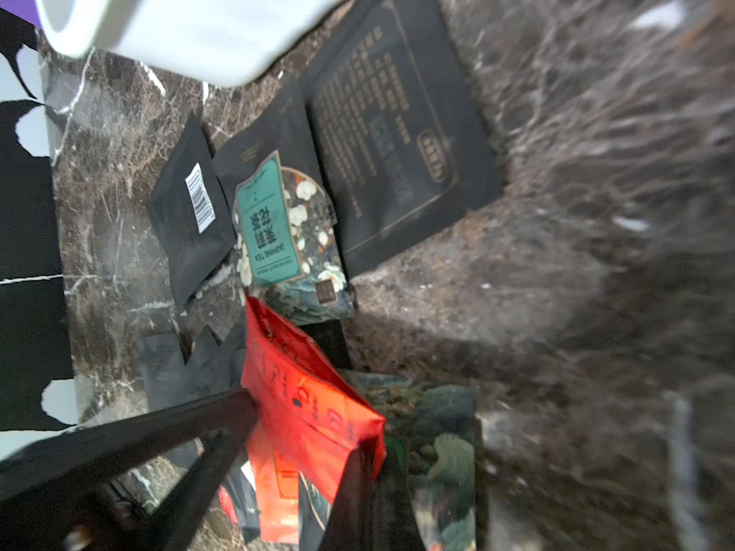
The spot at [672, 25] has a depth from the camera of 6.5 cm.
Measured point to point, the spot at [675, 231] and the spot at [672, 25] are 4.0 cm apart.
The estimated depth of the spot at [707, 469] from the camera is 6.5 cm.
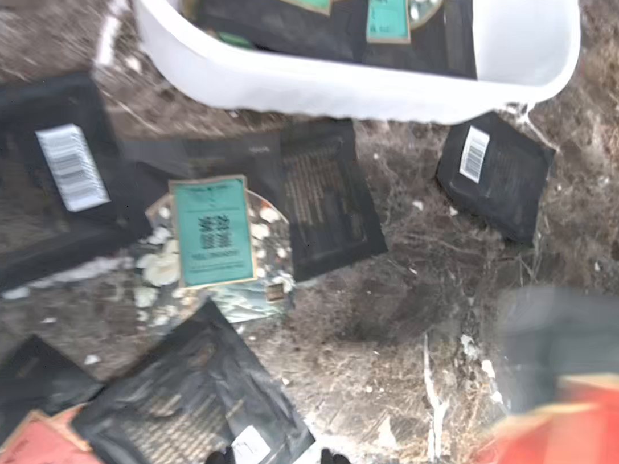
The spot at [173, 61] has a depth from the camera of 16.3 cm.
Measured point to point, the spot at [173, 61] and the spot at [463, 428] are 25.3 cm apart.
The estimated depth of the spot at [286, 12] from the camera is 17.4 cm.
